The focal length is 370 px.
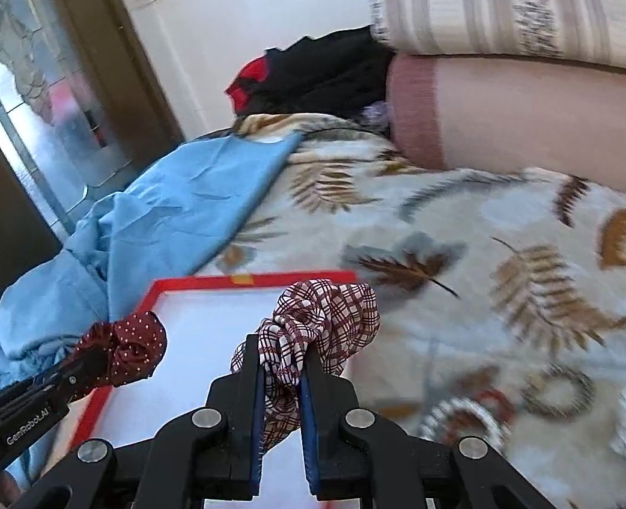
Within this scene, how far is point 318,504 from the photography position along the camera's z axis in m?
0.235

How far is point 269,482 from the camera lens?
0.257m

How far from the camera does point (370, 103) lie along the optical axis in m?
0.678

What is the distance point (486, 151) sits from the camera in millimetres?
536

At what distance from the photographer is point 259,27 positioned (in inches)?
34.96

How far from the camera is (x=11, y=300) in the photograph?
1.647 ft

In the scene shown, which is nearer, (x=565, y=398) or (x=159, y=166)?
(x=565, y=398)

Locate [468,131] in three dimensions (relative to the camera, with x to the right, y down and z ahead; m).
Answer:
(0.256, -0.196, 0.536)

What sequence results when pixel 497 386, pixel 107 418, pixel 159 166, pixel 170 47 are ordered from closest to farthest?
pixel 497 386 → pixel 107 418 → pixel 159 166 → pixel 170 47

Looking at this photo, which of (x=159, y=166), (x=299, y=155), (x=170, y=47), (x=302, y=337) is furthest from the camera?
(x=170, y=47)

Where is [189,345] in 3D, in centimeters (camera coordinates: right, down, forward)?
(-13.6, 10.2, 38.5)

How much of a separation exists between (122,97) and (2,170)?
1.536 ft

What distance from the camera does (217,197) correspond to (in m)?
0.631

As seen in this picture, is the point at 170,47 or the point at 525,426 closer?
the point at 525,426

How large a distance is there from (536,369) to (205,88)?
124.7 centimetres

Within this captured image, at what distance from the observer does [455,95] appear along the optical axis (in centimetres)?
52.2

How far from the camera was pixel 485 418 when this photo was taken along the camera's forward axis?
0.255 meters

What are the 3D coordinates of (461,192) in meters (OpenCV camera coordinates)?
(0.215, -0.088, 0.497)

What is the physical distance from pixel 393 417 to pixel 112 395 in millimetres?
297

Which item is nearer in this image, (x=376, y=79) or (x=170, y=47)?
(x=376, y=79)

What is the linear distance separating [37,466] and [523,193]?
0.719 meters

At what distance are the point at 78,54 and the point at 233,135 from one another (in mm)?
656

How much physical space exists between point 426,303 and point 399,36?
0.402 meters
